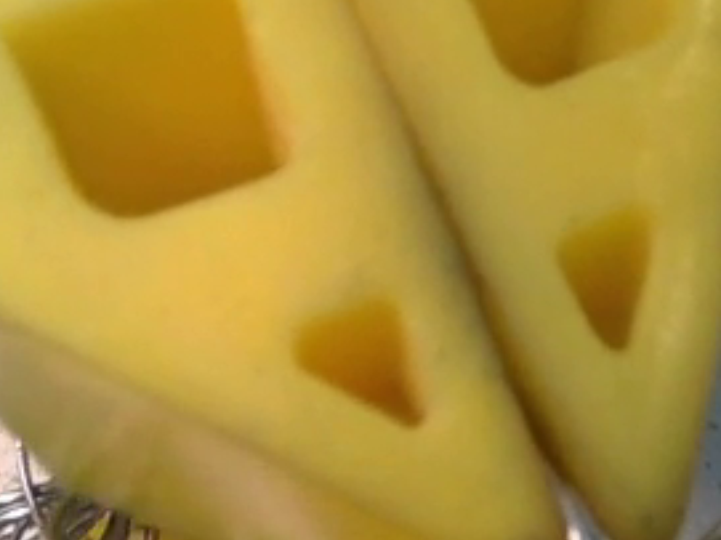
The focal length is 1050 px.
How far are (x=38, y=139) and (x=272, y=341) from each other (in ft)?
0.044

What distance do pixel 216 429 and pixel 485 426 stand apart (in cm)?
1.2

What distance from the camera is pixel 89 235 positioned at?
0.046m

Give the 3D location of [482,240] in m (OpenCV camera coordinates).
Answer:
(0.006, -0.001, 0.049)

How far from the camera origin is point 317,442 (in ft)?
0.148

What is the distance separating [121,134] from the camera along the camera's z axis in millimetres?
52

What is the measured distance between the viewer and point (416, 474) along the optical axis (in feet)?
0.150

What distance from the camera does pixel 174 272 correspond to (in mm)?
46

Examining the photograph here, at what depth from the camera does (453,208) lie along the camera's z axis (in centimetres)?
4.9

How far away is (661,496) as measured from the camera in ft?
0.162

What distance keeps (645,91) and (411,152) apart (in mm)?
12

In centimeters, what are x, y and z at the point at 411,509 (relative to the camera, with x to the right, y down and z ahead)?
(0.2, 1.1, 4.6)

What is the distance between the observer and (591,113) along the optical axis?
5.1 centimetres

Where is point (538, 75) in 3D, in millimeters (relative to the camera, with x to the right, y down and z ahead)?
(11, -11, 63)

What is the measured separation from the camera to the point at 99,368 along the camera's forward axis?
4.5 centimetres

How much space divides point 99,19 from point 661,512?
3.5 cm

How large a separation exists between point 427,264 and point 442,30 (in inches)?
0.45
